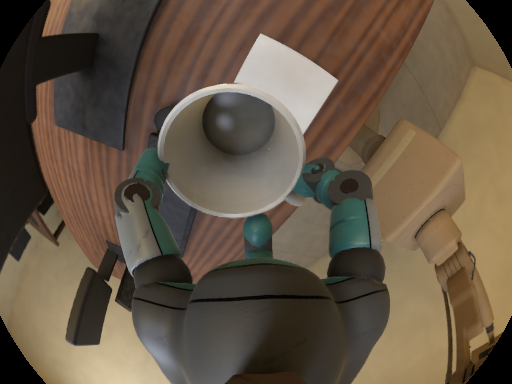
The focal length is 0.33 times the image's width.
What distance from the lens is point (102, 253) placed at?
84.1 centimetres

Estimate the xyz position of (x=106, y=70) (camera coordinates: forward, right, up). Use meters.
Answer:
(0.226, -0.366, 0.297)

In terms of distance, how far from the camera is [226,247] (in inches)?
27.66

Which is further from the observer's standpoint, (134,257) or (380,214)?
(380,214)

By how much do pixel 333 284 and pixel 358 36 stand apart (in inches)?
18.52

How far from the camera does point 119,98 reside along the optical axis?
0.283m

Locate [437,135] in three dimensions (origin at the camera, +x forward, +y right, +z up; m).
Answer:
(1.035, 1.987, 0.618)

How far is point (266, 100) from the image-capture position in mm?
74

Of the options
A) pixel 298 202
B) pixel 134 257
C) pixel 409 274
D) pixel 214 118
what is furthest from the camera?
pixel 409 274

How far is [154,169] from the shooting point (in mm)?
82

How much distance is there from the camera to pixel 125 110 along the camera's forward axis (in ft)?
1.009

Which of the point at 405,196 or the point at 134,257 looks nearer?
the point at 134,257

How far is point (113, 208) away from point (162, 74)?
575mm

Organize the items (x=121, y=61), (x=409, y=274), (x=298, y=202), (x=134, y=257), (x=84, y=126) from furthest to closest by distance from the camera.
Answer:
(x=409, y=274) > (x=84, y=126) > (x=121, y=61) > (x=298, y=202) > (x=134, y=257)

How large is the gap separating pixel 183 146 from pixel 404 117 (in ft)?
5.602

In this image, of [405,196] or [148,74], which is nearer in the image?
[148,74]

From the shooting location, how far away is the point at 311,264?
2462mm

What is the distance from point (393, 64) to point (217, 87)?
19.61 inches

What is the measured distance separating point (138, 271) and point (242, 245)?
675 mm

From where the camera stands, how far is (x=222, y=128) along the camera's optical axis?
0.552ft

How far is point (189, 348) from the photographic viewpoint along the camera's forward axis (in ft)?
0.076

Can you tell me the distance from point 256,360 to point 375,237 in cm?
5.7

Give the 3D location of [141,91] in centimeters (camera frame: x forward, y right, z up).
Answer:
(29.6, -27.4, 24.1)
